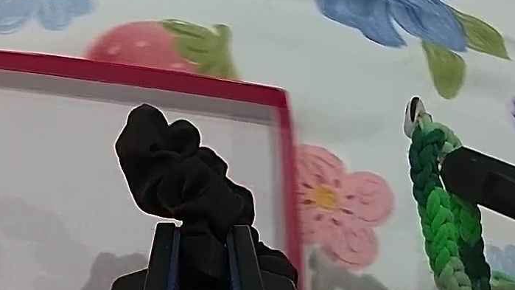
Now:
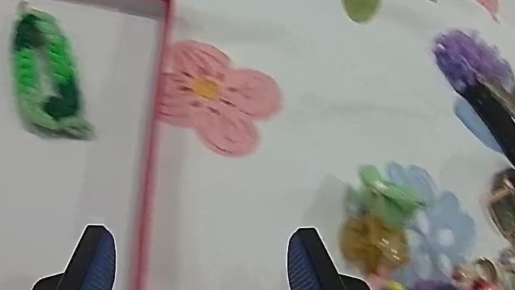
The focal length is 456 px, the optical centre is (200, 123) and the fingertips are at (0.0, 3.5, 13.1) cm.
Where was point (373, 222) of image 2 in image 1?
out of view
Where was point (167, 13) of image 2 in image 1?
[285, 124]
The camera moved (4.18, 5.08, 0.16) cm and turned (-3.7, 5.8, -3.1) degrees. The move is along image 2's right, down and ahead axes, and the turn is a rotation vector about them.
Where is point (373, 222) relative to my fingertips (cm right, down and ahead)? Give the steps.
Match in image 1: out of view, so can't triangulate
Estimated depth ≈ 22.6 cm
Right of the camera ≈ 9.2 cm
Down from the camera ≈ 5.3 cm
From the fingertips = (right, down, depth) - fingertips = (9.2, 5.3, 22.6) - (0.0, 3.5, 13.1) = (9.2, 1.8, 9.5) cm
Would closing now pinch that exact spot? no
